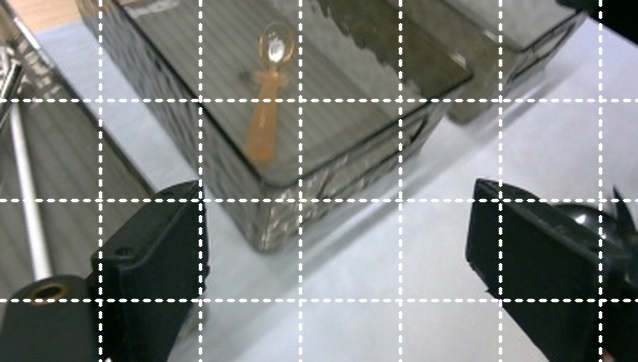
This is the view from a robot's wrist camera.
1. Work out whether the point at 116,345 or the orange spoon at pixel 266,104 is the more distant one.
Comparing the point at 116,345 with the orange spoon at pixel 266,104, the object at greater depth is the orange spoon at pixel 266,104.
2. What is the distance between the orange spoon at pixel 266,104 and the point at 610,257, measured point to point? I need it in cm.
The Euclidean distance from the orange spoon at pixel 266,104 to the point at 610,257 measures 23.1 cm.
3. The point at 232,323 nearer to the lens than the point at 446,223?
yes
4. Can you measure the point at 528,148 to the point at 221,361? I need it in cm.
The straight-line distance between the point at 528,148 and the point at 221,361 is 27.7 cm.
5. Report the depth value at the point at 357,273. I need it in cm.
The point at 357,273 appears at a camera distance of 23.2 cm.
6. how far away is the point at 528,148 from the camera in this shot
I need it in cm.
The range from the camera to the point at 528,148 is 31.7 cm.
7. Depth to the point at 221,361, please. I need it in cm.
Relative to the camera, the point at 221,361 sits at a depth of 19.3 cm.
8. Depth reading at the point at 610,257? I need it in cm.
The range from the camera to the point at 610,257 is 6.5 cm.
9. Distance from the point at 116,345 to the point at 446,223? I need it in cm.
The vector from the point at 446,223 to the point at 116,345 has a length of 23.1 cm.
